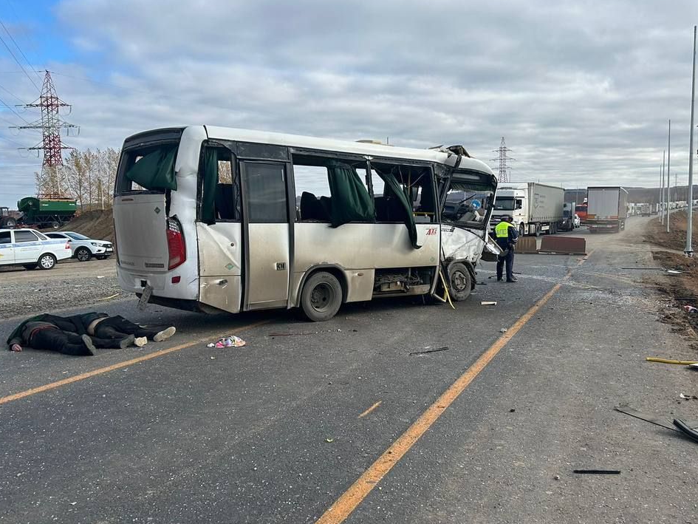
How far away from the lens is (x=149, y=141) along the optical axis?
8.78m

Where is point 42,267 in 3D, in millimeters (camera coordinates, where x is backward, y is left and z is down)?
(-23435, 11573, 196)

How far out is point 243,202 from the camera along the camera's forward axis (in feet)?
28.5

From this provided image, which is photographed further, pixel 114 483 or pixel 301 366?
pixel 301 366

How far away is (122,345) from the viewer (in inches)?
311

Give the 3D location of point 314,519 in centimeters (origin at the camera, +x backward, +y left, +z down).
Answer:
(-356, 20, 150)

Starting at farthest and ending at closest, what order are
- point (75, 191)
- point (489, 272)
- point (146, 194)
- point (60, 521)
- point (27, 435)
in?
1. point (75, 191)
2. point (489, 272)
3. point (146, 194)
4. point (27, 435)
5. point (60, 521)

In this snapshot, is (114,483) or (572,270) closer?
(114,483)

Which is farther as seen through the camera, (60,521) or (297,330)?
(297,330)

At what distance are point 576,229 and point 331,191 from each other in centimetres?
5688

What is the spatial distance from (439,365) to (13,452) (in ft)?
14.7

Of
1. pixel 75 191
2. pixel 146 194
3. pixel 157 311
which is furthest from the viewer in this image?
pixel 75 191

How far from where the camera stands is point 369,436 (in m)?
4.89

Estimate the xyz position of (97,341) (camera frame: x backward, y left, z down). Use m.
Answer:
(-7.94, 3.22, 1.02)

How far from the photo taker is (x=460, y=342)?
8.62 metres

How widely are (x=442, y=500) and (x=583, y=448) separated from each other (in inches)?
59.8

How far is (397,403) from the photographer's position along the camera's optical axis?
226 inches

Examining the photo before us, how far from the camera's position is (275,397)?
5904 millimetres

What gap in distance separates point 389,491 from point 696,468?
231cm

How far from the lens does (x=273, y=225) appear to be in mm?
9008

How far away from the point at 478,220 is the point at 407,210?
8.99ft

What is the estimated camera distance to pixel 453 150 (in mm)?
12056

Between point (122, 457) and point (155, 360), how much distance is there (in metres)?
2.93
